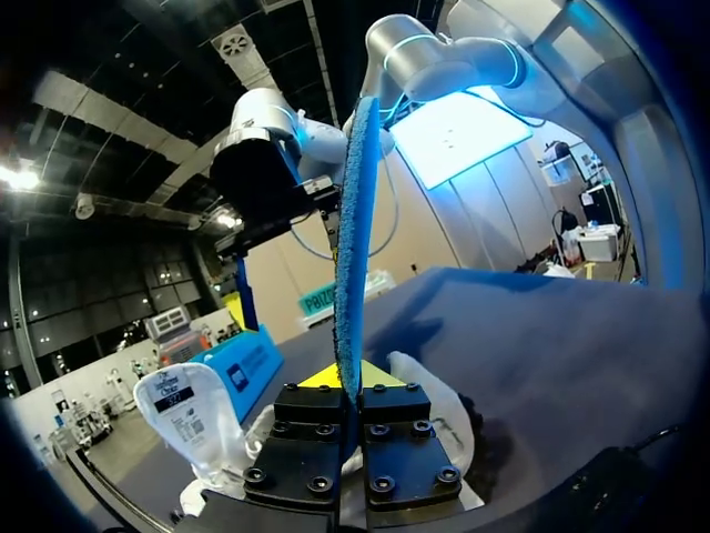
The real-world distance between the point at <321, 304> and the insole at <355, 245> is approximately 1.73 metres.
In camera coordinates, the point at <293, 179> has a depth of 0.20 metres.
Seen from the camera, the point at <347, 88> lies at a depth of 3.49 metres.
